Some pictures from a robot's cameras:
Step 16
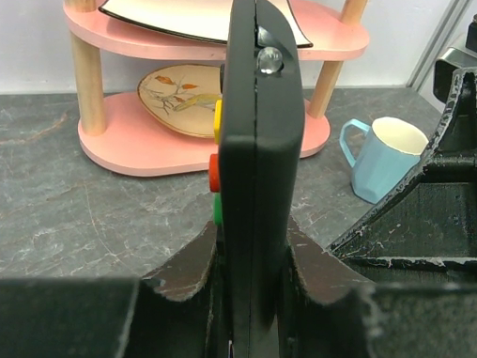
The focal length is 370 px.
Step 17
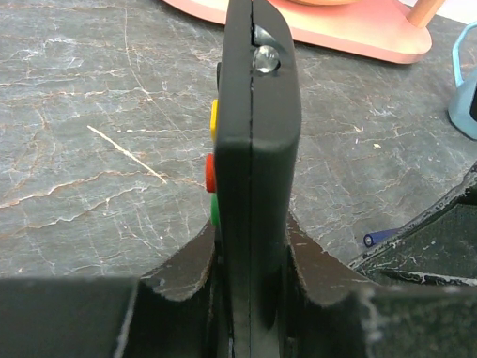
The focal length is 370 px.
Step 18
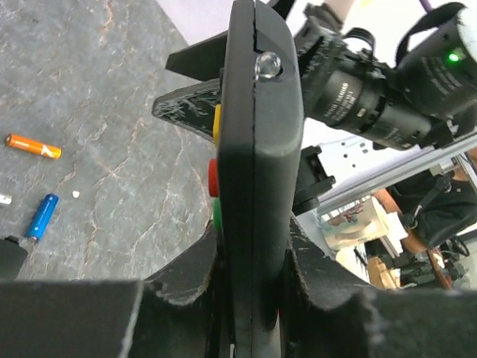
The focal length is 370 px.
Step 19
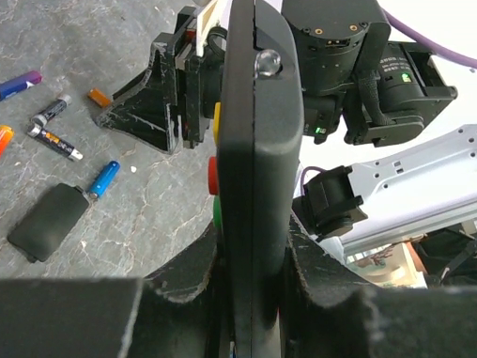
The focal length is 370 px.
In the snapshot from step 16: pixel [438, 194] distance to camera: 13cm
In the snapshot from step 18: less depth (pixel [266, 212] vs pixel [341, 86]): pixel [266, 212]
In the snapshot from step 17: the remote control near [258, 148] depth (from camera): 5cm
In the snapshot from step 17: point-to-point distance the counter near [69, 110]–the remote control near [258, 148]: 25cm
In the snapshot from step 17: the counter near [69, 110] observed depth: 27cm
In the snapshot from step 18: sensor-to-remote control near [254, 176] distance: 6cm
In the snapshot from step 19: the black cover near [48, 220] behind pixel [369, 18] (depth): 4cm
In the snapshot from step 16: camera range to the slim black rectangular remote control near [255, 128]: 5cm
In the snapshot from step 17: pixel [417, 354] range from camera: 3cm
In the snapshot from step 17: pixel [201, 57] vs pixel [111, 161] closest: pixel [111, 161]
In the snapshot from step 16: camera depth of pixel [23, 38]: 56cm
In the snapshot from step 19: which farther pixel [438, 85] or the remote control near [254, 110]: pixel [438, 85]
